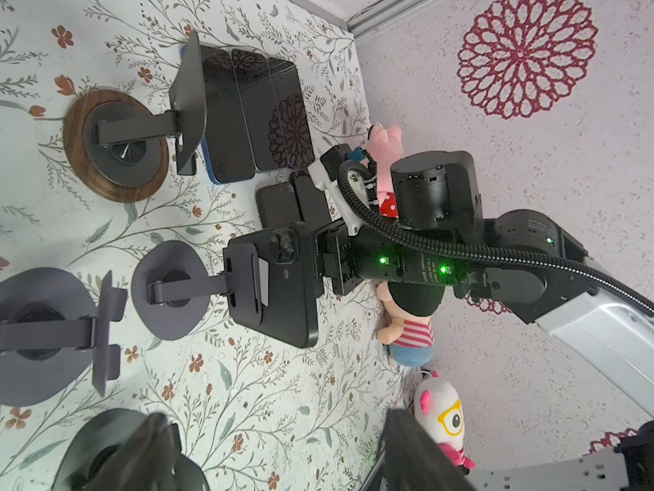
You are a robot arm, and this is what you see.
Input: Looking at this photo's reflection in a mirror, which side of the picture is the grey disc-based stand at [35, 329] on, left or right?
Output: right
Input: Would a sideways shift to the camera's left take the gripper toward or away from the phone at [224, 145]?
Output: toward
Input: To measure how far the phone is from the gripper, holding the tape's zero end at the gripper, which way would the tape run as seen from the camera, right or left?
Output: left
